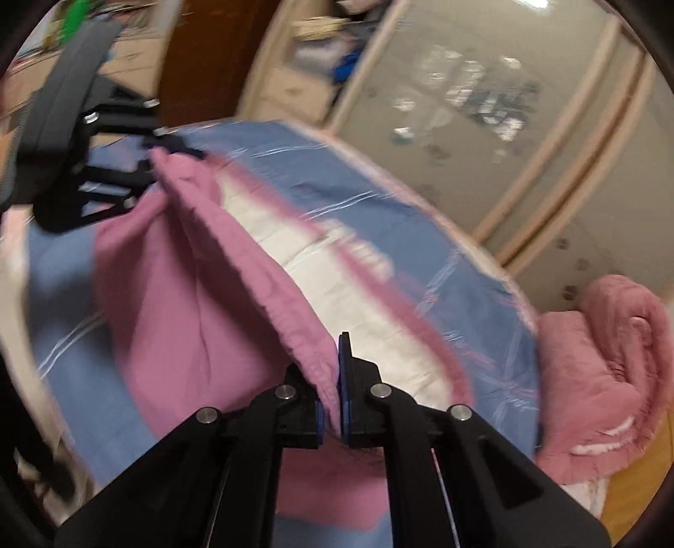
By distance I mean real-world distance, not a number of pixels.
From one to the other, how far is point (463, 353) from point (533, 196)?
75.0 cm

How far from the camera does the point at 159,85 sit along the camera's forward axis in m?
1.150

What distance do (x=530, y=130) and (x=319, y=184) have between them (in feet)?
2.677

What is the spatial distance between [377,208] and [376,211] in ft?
0.063

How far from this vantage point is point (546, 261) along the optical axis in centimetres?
81.6

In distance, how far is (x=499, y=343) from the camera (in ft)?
1.860

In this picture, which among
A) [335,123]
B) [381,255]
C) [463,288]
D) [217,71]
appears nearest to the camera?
[381,255]

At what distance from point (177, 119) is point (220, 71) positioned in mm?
541

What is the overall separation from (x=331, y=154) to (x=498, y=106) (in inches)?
26.15

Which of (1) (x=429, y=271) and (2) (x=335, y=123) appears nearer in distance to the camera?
(1) (x=429, y=271)

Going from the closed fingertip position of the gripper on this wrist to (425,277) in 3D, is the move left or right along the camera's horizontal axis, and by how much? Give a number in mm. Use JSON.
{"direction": "right", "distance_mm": 215}

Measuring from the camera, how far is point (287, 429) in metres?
0.068

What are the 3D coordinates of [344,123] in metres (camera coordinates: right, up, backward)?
(0.046, 0.668, -1.007)

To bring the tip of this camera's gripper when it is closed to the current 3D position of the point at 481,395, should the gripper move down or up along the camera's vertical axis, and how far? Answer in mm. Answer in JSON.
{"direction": "down", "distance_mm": 211}

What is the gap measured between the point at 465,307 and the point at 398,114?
2.569 ft

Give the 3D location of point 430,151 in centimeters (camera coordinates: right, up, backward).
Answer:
(38.1, 48.7, -89.4)

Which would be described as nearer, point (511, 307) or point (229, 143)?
point (229, 143)

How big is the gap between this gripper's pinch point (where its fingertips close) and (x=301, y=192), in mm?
481

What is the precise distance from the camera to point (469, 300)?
620 mm

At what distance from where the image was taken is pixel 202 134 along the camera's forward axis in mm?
557

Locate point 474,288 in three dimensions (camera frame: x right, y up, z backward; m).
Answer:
(0.402, -0.039, -0.667)

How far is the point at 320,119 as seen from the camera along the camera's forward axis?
43.24 inches

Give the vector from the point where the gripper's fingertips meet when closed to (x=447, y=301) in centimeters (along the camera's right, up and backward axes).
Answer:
(26.6, -2.5, -44.1)

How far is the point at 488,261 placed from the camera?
2.752 feet

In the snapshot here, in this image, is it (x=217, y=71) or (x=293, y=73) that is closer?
(x=293, y=73)

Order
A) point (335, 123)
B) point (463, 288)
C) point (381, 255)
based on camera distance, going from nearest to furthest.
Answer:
point (381, 255) < point (463, 288) < point (335, 123)

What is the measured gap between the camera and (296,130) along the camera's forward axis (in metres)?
0.835
